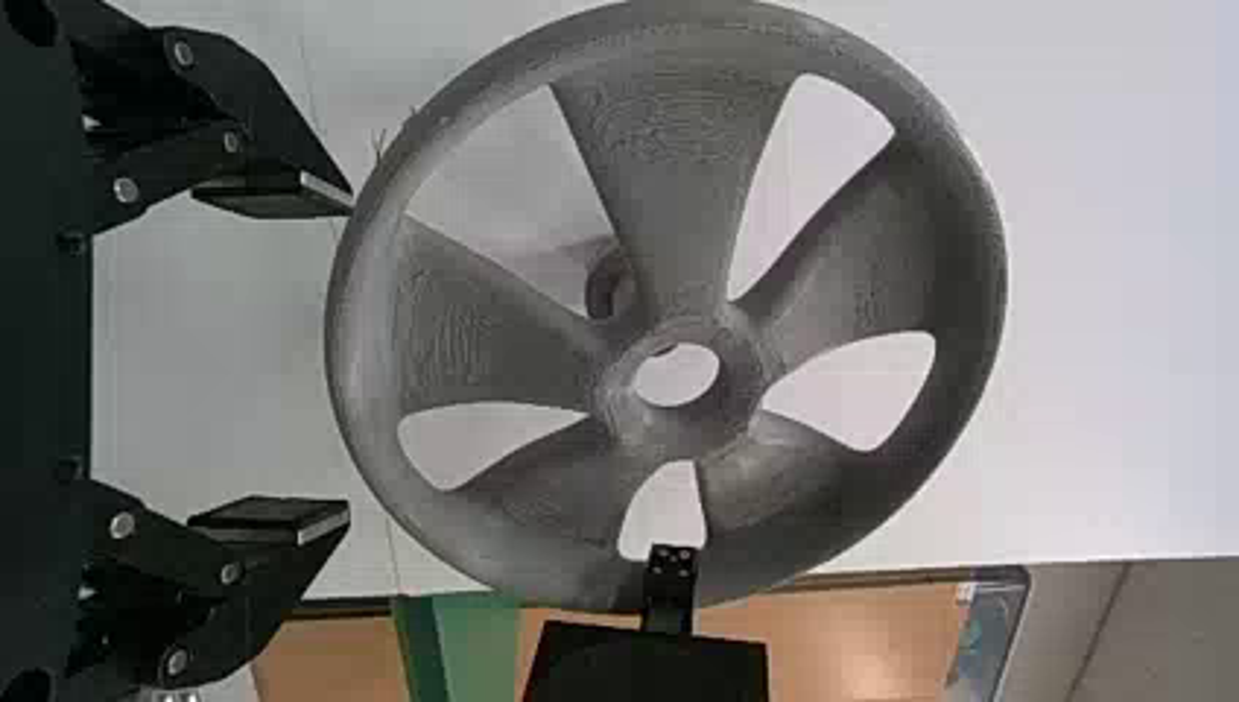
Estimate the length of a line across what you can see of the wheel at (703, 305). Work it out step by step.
Real size ≈ 27.3 cm
Endpoints: (328, 305), (1003, 305)
Apparent size = 1003 − 328 = 675 px
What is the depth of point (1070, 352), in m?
0.48
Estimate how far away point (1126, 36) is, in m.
0.39
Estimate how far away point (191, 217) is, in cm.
39.9
